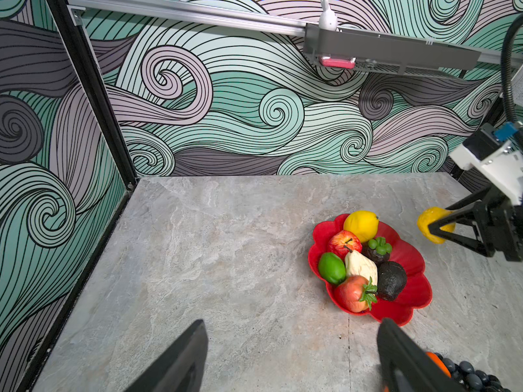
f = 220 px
1. would moving the gripper left put more distance between it and the avocado at column 392, row 280? (yes/no)
yes
2. To align with the stationary gripper, must the green-topped fruit at column 377, row 251 move right? (yes/no)
no
